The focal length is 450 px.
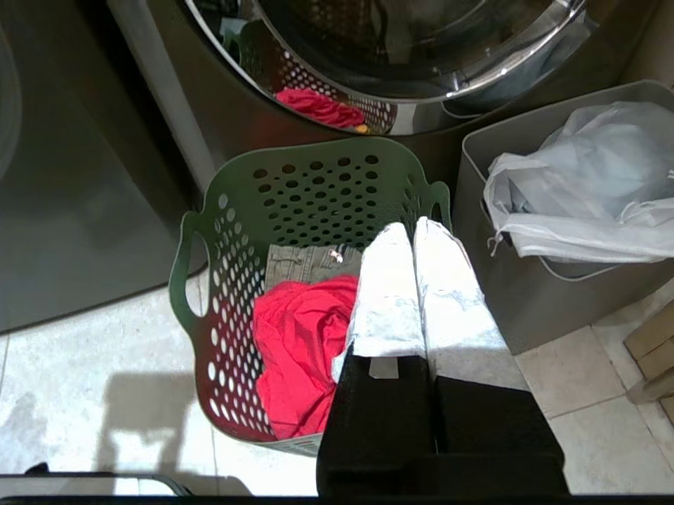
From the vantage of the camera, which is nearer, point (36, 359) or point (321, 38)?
point (321, 38)

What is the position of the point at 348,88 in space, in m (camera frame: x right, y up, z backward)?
(0.015, 0.204, -0.567)

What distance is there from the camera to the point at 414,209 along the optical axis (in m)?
0.66

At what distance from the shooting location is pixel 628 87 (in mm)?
676

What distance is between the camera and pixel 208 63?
0.53 meters

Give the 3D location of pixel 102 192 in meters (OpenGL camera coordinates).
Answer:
(-0.331, 0.085, -0.676)

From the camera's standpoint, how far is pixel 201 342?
1.651 ft

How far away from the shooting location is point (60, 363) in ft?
2.74

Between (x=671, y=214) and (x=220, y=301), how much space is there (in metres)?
0.54

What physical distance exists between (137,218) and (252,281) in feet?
0.66

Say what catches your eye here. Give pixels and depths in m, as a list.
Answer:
- basket (316, 182): 0.700 m
- red garment (299, 344): 0.635 m

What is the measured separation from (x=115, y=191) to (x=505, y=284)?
1.891 ft

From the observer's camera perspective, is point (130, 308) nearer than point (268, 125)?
No

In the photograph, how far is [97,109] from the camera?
1.911ft

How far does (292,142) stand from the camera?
64.1 centimetres

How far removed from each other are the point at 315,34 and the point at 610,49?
428 mm

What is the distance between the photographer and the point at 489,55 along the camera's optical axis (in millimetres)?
582
